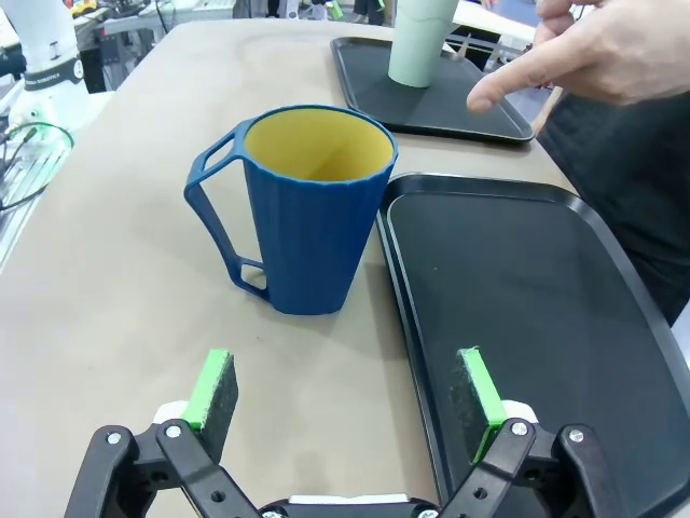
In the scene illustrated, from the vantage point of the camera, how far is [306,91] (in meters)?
0.490

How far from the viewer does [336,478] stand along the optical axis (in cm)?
19.1

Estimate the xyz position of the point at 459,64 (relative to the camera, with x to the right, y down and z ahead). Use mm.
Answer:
(218, -387, 656)

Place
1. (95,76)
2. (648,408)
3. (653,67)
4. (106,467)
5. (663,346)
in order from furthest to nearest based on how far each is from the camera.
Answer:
(95,76) > (663,346) > (648,408) > (653,67) > (106,467)

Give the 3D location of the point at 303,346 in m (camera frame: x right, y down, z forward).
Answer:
(-0.027, 0.051, 0.244)

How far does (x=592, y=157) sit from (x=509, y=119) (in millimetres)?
146

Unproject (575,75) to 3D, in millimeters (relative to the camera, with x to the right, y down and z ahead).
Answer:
(139, -116, 188)

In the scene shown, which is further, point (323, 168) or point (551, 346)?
point (551, 346)

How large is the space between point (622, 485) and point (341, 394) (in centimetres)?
21.3

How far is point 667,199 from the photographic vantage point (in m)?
0.345

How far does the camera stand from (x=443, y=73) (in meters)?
0.604

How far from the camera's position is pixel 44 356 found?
207 millimetres

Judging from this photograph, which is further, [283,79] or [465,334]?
[283,79]

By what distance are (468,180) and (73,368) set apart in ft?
1.228

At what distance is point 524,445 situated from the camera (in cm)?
8.1

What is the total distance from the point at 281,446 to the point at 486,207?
28.5 centimetres

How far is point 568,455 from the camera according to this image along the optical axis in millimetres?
76

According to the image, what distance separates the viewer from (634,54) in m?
0.155

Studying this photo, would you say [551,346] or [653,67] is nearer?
[653,67]

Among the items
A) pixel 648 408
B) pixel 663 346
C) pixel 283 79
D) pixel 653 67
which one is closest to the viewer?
pixel 653 67

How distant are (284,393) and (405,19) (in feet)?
1.634

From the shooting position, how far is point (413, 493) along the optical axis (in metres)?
0.189

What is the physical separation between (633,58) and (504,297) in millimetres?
200
